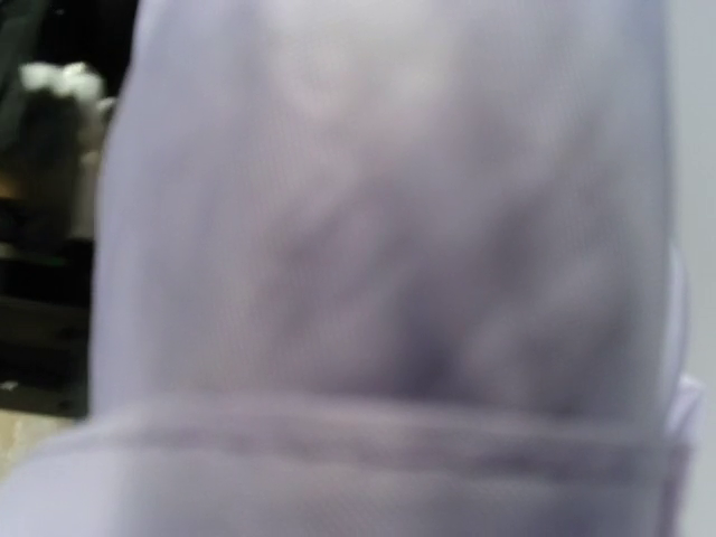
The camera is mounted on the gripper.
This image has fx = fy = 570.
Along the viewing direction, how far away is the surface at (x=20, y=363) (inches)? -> I'd estimate 6.2in.
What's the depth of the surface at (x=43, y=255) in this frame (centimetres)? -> The surface at (x=43, y=255) sits about 15.0cm away.
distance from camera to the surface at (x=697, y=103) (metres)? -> Roughly 0.557m from the viewpoint.
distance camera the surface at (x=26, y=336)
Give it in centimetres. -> Close to 14.6cm.
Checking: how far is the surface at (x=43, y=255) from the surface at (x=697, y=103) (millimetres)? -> Approximately 645mm.
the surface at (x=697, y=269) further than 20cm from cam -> Yes
